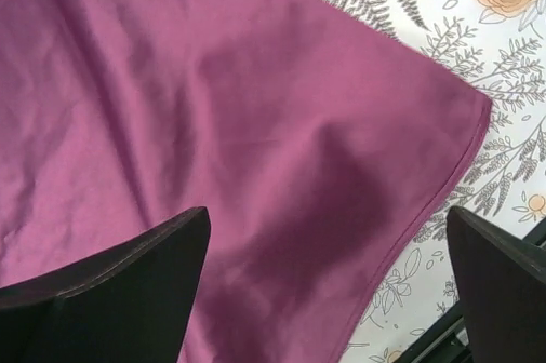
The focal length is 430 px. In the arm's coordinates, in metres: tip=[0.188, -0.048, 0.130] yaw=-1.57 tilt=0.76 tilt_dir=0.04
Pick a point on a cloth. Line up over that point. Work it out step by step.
Cloth: at (164, 80)
Spot straight below the gripper: (335, 173)
Error right in the picture ≈ -0.107 m
Error up in the picture ≈ 0.058 m
Picture right, in the arm's axes = (cos(yaw), sin(yaw)) = (cos(-1.57), sin(-1.57)) = (0.001, -1.000)
Picture up, in the arm's axes = (-sin(yaw), cos(yaw)) = (1.000, 0.001)
Move = error right × picture right + error up × picture up = -0.107 × (0.001, -1.000) + 0.058 × (1.000, 0.001) = (0.058, 0.107) m
Goal = tip + move = (0.188, -0.048) + (0.058, 0.107) = (0.246, 0.059) m
Length of the move = √(0.058² + 0.107²) = 0.122 m
Lined up to begin with (within 0.02 m)? 0.122 ≥ 0.02, so no
